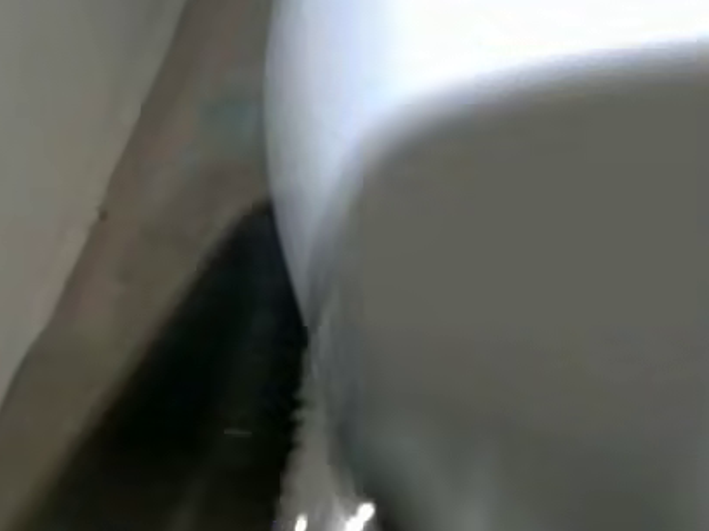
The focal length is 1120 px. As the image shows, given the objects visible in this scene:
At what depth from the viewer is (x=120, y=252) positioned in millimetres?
278

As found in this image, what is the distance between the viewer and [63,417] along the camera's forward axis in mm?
268

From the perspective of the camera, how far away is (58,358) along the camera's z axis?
0.273m

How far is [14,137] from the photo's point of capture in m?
0.251

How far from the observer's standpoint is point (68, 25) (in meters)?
0.257

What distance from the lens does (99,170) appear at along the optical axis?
0.937 ft
